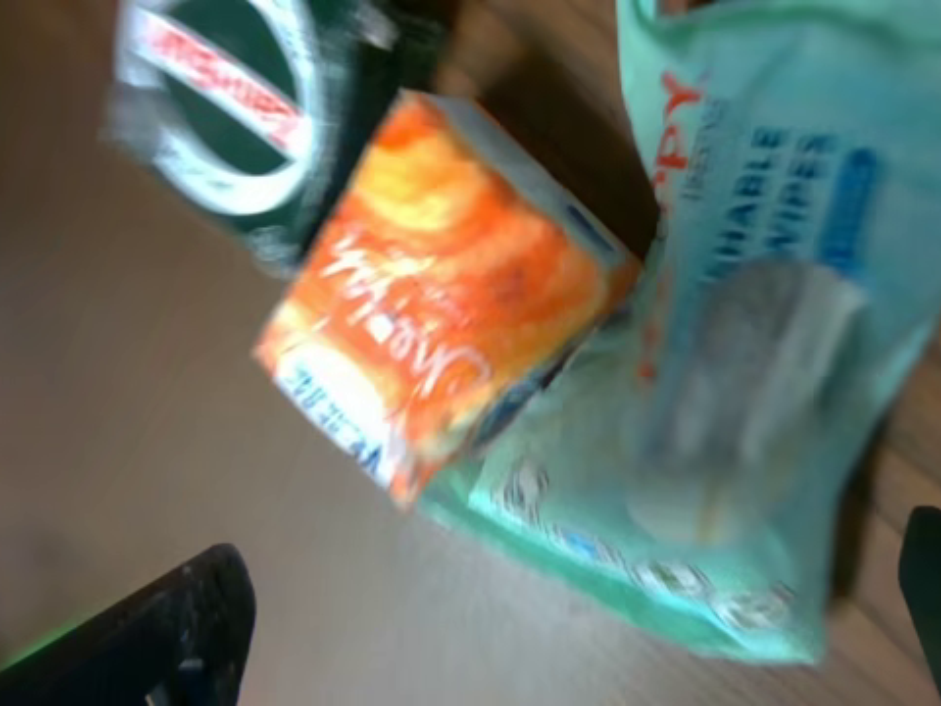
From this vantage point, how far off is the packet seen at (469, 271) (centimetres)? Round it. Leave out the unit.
11
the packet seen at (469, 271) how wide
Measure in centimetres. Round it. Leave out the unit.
5
